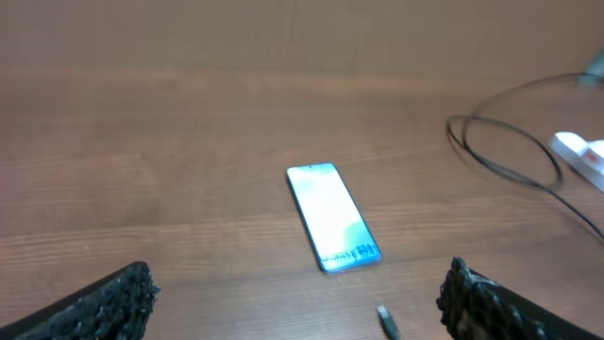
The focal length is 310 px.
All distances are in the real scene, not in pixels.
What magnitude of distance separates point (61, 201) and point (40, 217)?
26mm

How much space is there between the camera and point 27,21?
0.489 m

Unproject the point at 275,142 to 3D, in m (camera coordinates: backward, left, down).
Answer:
(-0.478, 0.043, -0.045)

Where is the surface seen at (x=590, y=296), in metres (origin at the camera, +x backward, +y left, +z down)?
(-0.370, -0.349, 0.152)

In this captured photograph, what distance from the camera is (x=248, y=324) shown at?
0.952ft

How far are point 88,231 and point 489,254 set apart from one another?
1.564 feet

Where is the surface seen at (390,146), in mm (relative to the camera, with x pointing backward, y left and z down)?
(-512, -146, -40)

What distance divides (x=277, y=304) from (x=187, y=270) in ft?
0.328

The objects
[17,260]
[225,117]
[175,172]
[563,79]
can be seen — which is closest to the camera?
[17,260]

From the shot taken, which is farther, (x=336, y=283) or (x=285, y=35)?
(x=285, y=35)

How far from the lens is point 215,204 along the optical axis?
14.94 inches

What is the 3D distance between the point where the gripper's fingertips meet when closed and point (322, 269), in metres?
0.257

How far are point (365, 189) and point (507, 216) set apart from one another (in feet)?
0.695

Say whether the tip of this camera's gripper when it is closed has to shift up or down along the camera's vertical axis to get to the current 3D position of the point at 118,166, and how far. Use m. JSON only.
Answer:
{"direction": "up", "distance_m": 0.039}

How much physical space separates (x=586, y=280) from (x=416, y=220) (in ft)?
0.725

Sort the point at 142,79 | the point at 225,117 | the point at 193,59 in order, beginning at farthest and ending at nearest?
1. the point at 193,59
2. the point at 142,79
3. the point at 225,117

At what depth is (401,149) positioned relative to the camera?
0.513 m

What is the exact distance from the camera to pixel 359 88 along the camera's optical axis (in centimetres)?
63.6

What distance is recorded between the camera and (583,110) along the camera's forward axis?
728 mm

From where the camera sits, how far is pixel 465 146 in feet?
1.798

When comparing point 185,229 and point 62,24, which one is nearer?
point 185,229

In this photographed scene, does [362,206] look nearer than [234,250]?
No

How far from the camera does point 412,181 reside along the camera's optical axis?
462 mm

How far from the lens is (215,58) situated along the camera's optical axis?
0.596m

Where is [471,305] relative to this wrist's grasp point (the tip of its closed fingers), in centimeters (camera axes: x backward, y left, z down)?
(1.1, -4.7, 0.3)

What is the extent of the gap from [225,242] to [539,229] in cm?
43.6

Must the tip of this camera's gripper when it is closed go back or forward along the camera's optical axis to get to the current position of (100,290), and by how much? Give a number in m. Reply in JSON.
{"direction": "back", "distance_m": 0.023}
